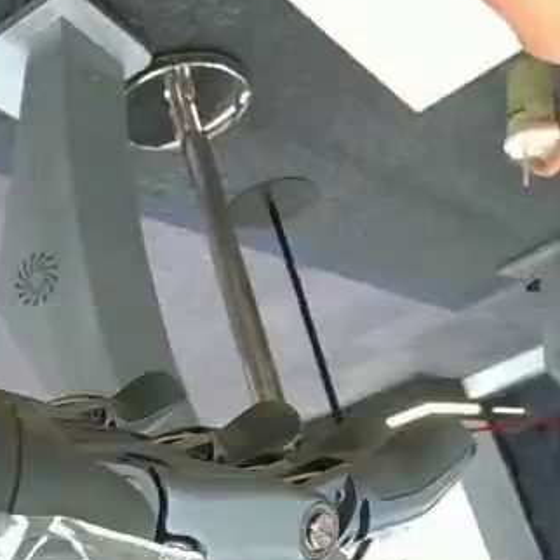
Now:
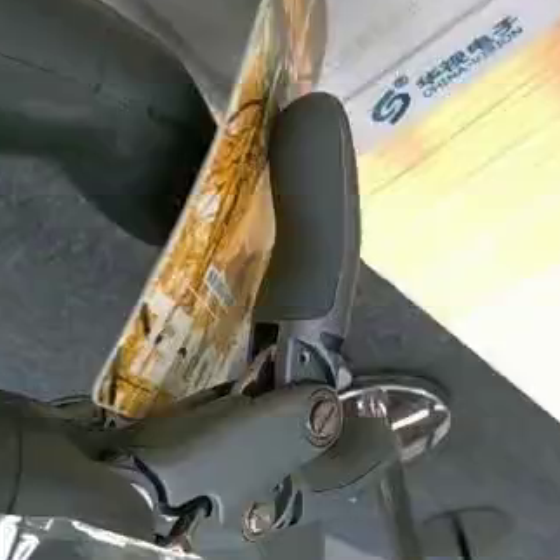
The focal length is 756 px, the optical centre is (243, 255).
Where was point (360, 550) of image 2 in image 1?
[176, 227]
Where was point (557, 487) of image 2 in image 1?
[350, 152]
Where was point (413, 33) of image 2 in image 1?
out of view
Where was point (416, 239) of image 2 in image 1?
out of view
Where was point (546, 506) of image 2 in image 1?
[343, 171]
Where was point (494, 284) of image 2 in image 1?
out of view
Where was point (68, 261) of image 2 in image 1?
out of view
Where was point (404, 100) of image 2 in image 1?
out of view
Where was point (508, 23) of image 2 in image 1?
out of view
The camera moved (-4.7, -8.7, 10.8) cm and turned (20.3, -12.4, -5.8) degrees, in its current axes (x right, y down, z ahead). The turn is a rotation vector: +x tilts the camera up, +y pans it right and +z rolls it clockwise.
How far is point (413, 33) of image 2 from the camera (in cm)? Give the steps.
In image 1: out of view, so can't triangulate
Estimated depth ~ 16.0 cm
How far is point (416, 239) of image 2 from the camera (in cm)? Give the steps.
In image 1: out of view, so can't triangulate
Estimated depth ~ 23.9 cm
